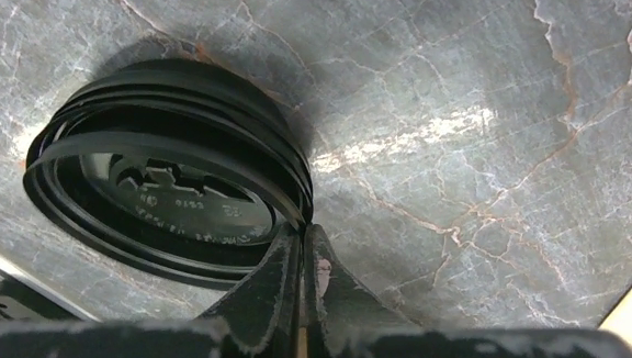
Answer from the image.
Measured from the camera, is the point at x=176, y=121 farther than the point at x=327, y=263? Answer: yes
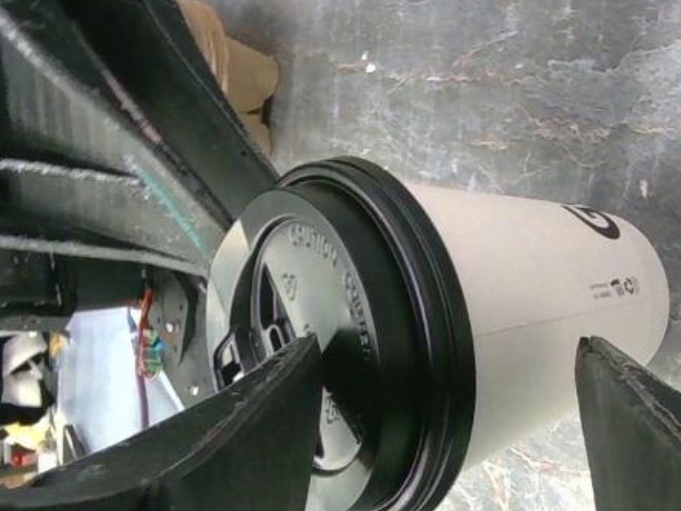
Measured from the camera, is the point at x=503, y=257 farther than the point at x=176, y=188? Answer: no
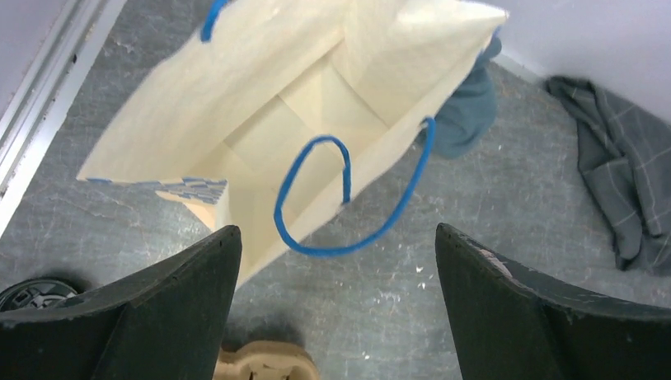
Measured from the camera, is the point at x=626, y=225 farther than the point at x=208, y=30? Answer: yes
